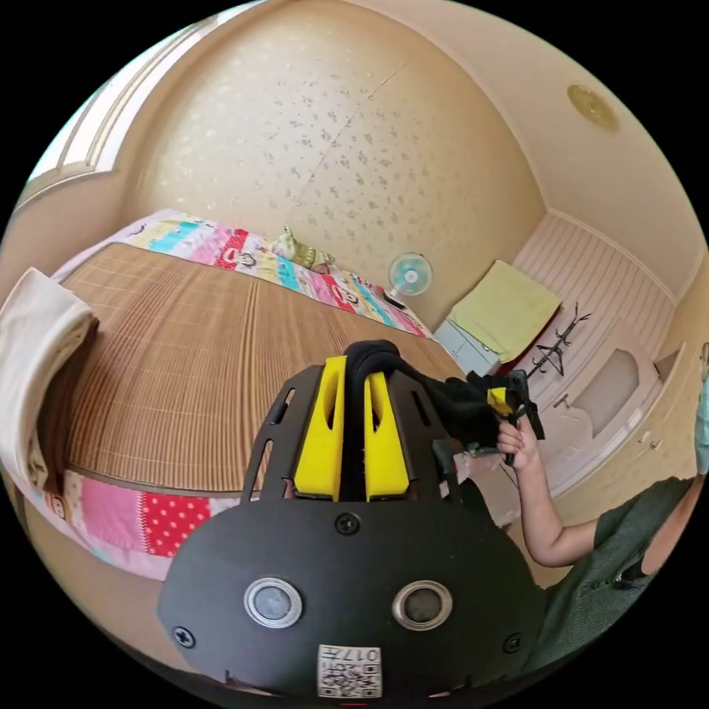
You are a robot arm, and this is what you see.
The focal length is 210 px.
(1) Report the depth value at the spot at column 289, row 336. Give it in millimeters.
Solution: 721 mm.
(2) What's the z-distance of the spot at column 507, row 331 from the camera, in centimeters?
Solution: 217.3 cm.
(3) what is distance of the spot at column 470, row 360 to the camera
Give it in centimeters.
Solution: 240.0 cm.
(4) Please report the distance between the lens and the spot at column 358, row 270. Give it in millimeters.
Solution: 2004 mm.
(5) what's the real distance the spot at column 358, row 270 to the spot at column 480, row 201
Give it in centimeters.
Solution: 176.5 cm.
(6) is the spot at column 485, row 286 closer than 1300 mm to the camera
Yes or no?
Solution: No.
